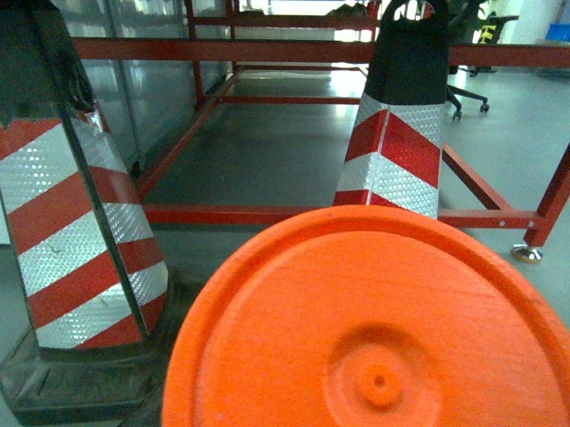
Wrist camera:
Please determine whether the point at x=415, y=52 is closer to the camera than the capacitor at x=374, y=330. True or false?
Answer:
False
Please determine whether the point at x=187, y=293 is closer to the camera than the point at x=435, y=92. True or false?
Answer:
False
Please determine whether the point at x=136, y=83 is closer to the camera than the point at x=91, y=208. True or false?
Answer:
False
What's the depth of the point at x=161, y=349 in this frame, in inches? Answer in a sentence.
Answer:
The camera is separated from the point at x=161, y=349 by 27.4 inches.
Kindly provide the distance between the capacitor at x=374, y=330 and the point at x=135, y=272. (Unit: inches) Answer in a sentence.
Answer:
The estimated distance from the point at x=135, y=272 to the capacitor at x=374, y=330 is 24.7 inches.
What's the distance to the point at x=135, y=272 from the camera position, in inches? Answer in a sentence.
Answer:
The point at x=135, y=272 has a depth from the camera of 24.9 inches.
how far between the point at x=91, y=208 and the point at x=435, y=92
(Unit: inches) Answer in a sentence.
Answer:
The direct distance between the point at x=91, y=208 and the point at x=435, y=92 works out to 21.6 inches.
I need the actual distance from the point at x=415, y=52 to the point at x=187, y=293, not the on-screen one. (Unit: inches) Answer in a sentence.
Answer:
The distance of the point at x=415, y=52 from the point at x=187, y=293 is about 26.2 inches.
